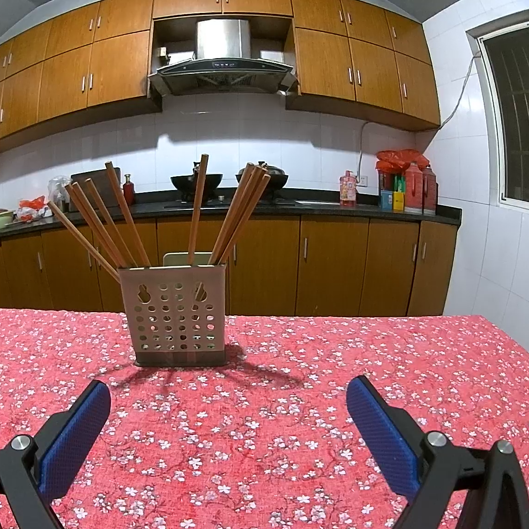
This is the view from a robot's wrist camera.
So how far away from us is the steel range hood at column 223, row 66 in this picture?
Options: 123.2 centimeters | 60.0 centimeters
123.2 centimeters
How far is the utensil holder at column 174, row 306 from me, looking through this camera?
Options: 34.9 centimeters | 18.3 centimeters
34.9 centimeters
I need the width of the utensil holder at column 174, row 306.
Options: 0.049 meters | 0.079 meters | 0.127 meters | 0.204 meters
0.127 meters
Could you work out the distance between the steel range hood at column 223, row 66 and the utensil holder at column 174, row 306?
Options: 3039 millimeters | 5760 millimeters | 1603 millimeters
1603 millimeters
